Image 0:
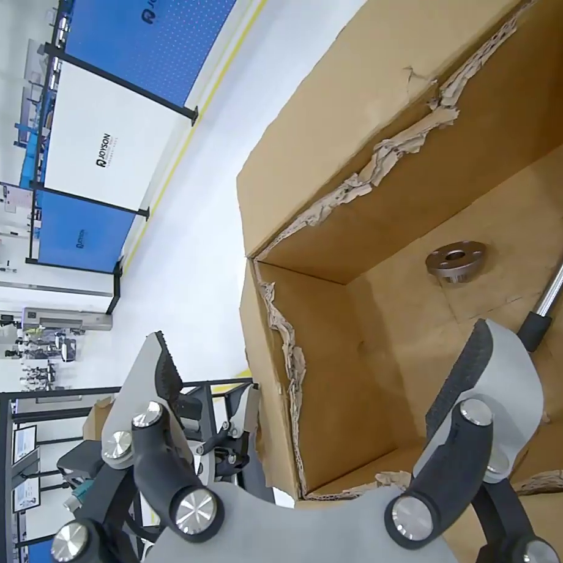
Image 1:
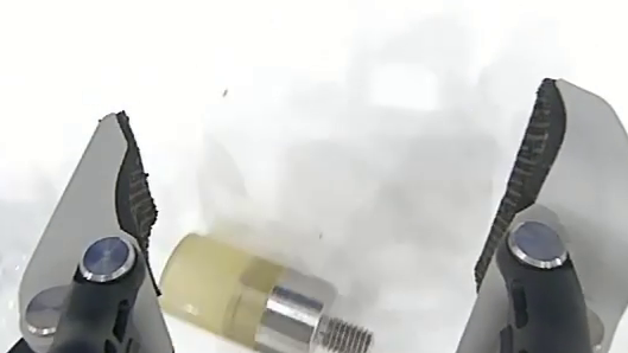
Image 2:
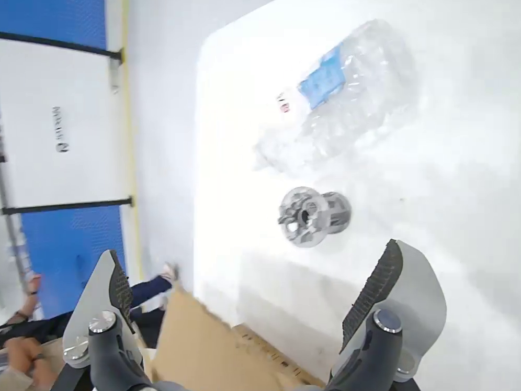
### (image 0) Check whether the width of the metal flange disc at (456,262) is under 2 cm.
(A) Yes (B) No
B

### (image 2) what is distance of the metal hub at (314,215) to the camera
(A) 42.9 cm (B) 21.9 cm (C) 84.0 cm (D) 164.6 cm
B

